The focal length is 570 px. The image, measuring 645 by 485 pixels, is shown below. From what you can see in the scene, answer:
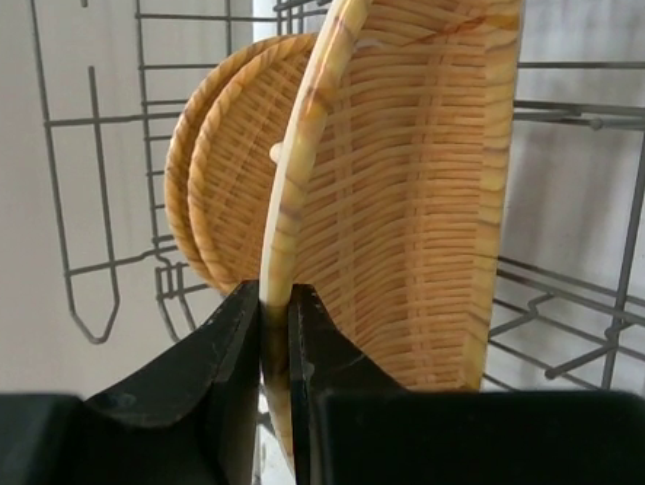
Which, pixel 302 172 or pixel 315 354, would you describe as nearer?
pixel 315 354

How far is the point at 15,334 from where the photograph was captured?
559mm

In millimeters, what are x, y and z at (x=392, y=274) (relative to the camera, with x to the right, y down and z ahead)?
(24, 11, 198)

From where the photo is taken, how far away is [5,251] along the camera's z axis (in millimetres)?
533

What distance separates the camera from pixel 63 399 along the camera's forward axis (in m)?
0.034

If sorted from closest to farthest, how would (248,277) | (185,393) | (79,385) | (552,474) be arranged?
(552,474) → (185,393) → (248,277) → (79,385)

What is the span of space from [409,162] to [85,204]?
466mm

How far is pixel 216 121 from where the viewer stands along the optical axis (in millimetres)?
296

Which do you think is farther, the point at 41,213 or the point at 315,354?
the point at 41,213

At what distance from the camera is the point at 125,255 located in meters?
0.604

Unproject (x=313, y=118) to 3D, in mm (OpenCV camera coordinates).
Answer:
(-2, -25, 113)

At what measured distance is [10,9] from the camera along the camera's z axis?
0.483 metres

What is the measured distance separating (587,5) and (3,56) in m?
0.465

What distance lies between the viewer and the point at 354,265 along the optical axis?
18.3cm

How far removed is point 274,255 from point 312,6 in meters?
0.437

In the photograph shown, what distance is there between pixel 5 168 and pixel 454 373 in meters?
0.466

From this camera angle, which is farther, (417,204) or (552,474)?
(417,204)

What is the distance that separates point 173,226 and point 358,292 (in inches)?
6.70

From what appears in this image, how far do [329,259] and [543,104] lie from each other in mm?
221

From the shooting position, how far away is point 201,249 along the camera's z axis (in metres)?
0.313

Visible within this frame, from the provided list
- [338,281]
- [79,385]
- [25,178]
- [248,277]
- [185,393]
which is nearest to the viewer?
[185,393]

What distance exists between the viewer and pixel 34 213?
0.539m

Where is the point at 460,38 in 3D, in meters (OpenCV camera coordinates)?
(0.041, -0.061, 0.170)
